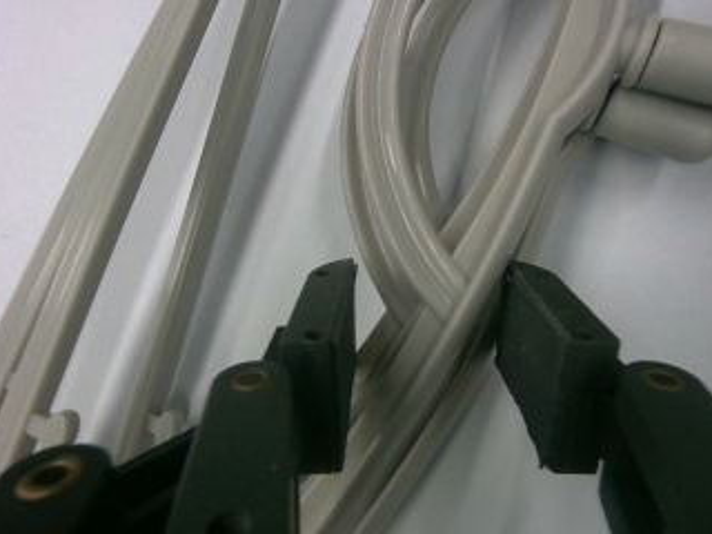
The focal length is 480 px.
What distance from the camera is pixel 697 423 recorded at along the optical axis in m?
0.055

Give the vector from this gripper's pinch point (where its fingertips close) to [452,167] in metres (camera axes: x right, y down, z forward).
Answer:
(0.009, -0.034, 0.022)

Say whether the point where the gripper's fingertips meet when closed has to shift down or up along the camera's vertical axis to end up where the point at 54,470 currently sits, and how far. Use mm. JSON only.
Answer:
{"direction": "down", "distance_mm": 17}

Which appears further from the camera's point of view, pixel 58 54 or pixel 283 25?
pixel 58 54

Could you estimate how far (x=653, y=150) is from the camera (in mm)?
104

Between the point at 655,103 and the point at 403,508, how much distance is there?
0.371 ft

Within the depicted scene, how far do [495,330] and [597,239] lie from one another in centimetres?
4.4

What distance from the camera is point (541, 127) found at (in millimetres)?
96

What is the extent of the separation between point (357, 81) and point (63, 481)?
0.269ft

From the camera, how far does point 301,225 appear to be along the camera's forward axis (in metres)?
0.147

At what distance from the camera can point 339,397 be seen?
7.4 cm

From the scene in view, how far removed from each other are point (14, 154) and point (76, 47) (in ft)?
0.157

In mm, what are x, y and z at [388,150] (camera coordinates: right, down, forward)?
(6, -23, 93)

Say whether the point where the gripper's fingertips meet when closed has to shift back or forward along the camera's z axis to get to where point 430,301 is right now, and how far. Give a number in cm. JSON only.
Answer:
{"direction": "back", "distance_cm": 2.3}

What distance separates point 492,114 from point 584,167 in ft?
0.095

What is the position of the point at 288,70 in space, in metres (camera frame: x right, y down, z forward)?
(-0.022, -0.064, 0.157)

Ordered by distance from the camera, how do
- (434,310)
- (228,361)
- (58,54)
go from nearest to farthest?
(434,310), (228,361), (58,54)

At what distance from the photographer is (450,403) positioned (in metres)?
0.097

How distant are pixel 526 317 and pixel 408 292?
0.022 m

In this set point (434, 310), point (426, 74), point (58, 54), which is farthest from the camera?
point (58, 54)

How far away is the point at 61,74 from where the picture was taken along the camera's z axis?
0.193 m

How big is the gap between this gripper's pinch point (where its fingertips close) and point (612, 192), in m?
0.053

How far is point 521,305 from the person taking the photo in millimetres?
82

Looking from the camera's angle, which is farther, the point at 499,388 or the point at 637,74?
the point at 499,388

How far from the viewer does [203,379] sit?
14.9 cm

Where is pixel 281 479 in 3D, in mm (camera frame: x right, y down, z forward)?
(-8, 22, 51)

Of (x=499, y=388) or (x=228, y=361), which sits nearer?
(x=499, y=388)
